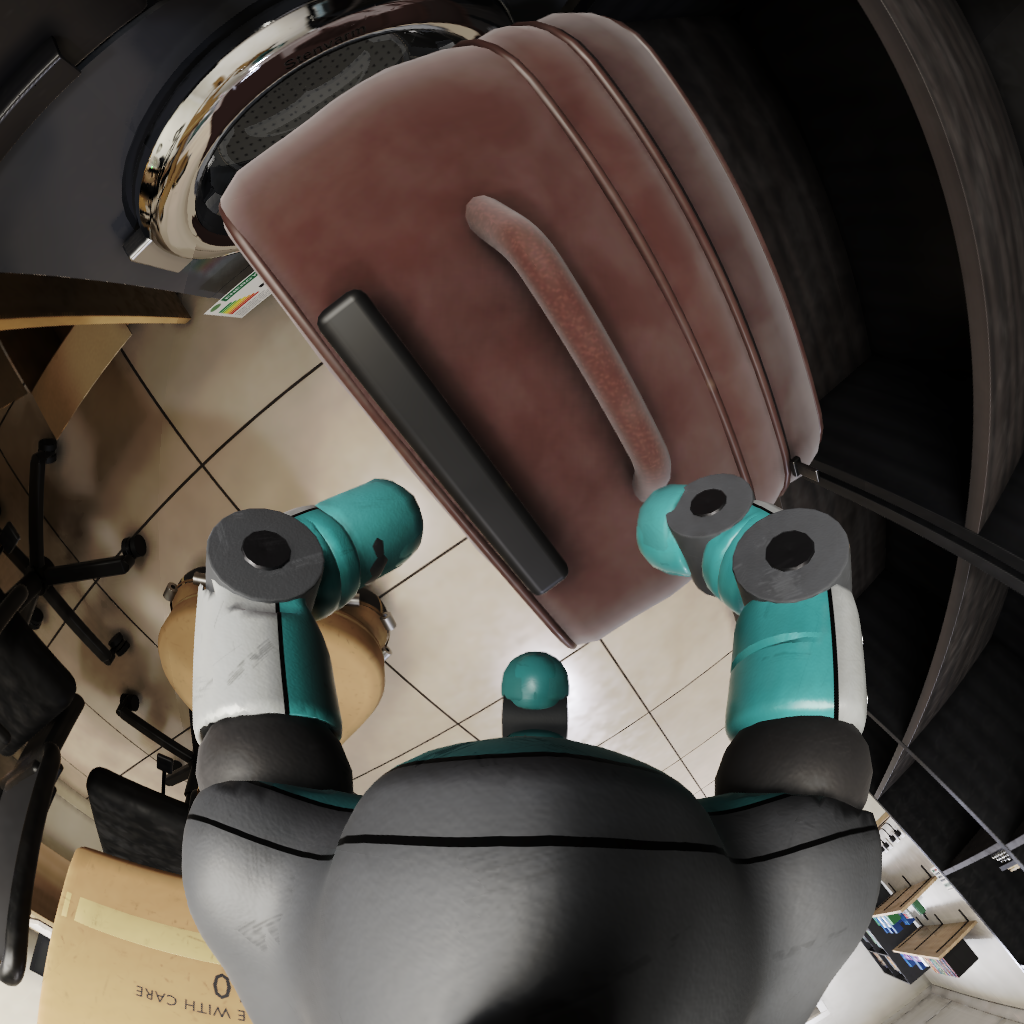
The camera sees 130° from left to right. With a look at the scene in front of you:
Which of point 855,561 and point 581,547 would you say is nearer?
point 581,547

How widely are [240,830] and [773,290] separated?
369 millimetres

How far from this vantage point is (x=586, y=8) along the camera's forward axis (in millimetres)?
273

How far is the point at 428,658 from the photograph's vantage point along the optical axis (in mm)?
1131

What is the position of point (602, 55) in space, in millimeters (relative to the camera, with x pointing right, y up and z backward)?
(56, 282, -171)

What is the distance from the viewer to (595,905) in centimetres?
2.0

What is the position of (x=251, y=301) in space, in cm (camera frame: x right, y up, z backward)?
(-46.3, 37.4, -64.7)

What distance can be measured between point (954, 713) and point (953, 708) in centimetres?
1.2

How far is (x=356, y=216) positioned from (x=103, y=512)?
107.3 cm

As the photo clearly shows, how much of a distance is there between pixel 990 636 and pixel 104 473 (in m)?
2.013

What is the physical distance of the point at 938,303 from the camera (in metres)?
0.413

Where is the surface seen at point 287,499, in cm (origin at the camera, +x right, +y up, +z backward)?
(-48.3, 2.7, -88.6)

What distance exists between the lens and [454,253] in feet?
0.666

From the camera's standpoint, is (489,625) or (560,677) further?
(489,625)

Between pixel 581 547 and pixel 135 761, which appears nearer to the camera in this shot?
pixel 581 547

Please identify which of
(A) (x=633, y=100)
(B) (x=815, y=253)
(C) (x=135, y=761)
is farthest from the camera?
(C) (x=135, y=761)

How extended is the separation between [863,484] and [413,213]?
1.890ft

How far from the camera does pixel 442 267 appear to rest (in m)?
0.205

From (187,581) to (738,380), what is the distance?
39.05 inches

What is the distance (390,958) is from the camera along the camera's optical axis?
0.019 metres

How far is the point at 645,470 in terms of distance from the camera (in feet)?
0.791

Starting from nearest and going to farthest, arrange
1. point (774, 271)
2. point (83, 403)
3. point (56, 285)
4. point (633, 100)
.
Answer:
1. point (633, 100)
2. point (774, 271)
3. point (56, 285)
4. point (83, 403)

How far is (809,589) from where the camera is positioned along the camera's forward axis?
62 millimetres
